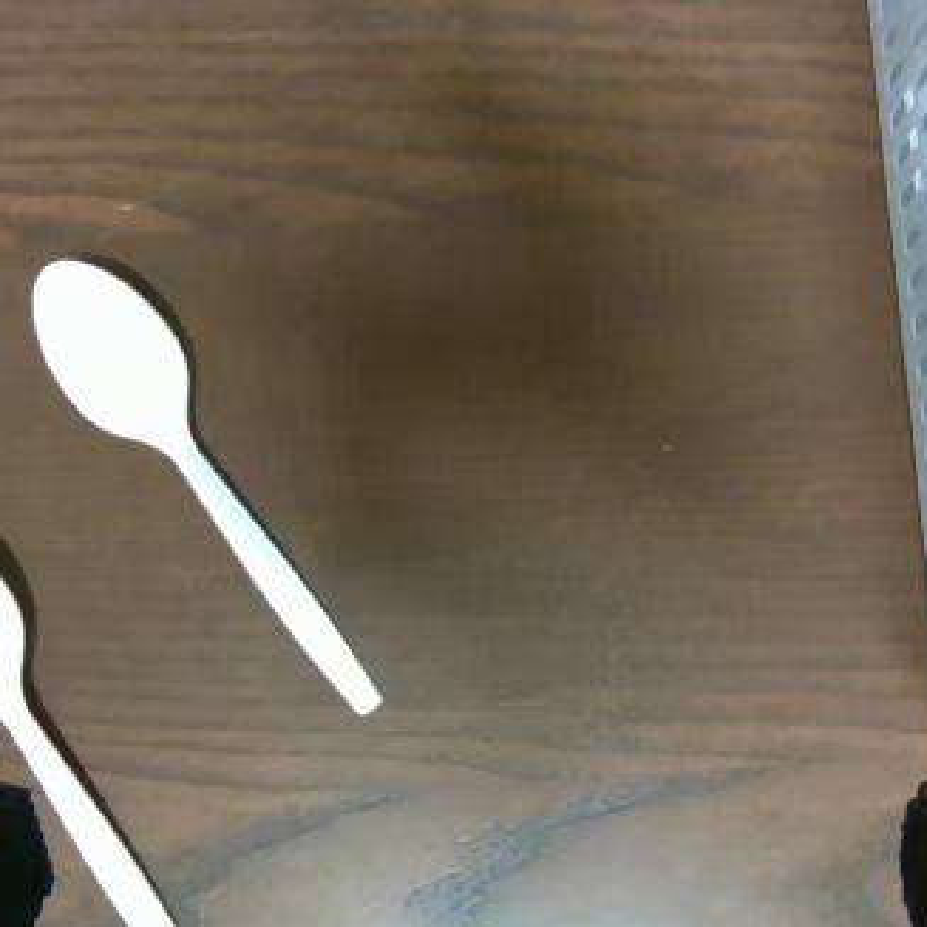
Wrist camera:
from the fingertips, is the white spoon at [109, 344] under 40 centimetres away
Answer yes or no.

Yes.

